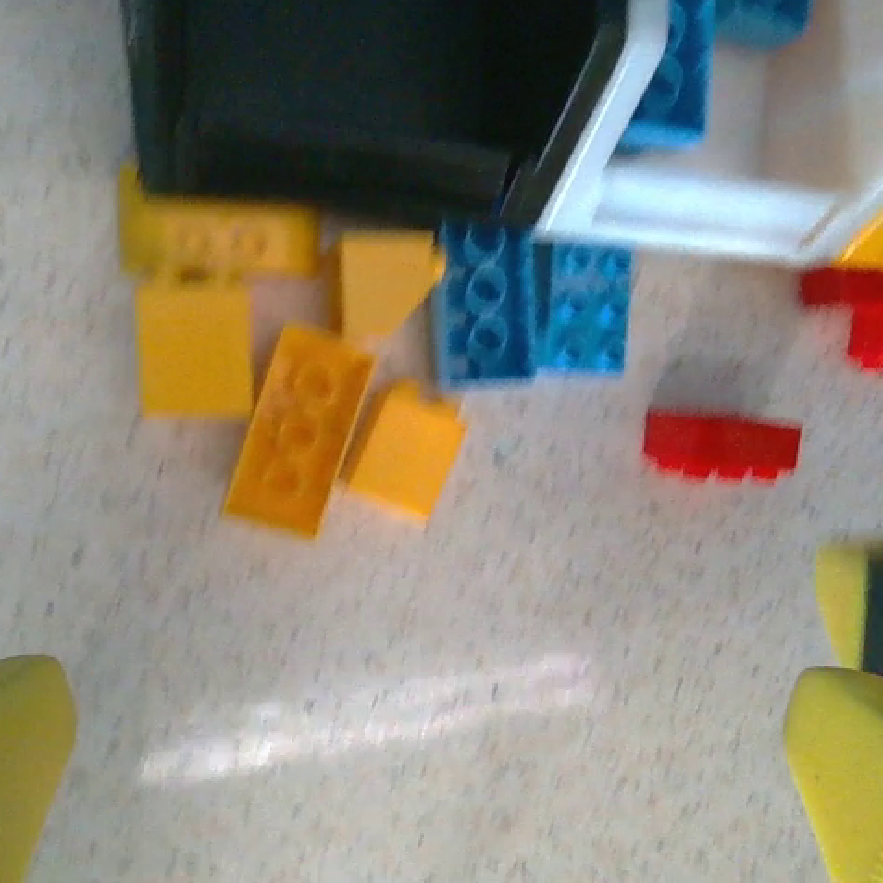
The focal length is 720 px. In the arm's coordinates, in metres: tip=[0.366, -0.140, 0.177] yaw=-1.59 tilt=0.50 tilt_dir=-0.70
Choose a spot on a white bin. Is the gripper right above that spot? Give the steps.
White bin: at (787, 132)
Where the gripper would land: (283, 504)
Gap right in the image ~ 0.194 m
Gap up in the image ~ 0.134 m
Image right, in the arm's axes = (cos(yaw), sin(yaw)) = (cos(-1.59), sin(-1.59)) = (-0.019, -1.000)
Image up, in the arm's axes = (-sin(yaw), cos(yaw)) = (1.000, -0.019)
Move = gap right * image right + gap up * image up = 0.194 * (-0.019, -1.000) + 0.134 * (1.000, -0.019) = (0.130, -0.197) m
New position = tip + move = (0.366, -0.140) + (0.130, -0.197) = (0.496, -0.337) m
Length of the move = sqrt(0.130**2 + (-0.197)**2) = 0.236 m
Lined up (within 0.02 m)? 0.236 >= 0.02, so no
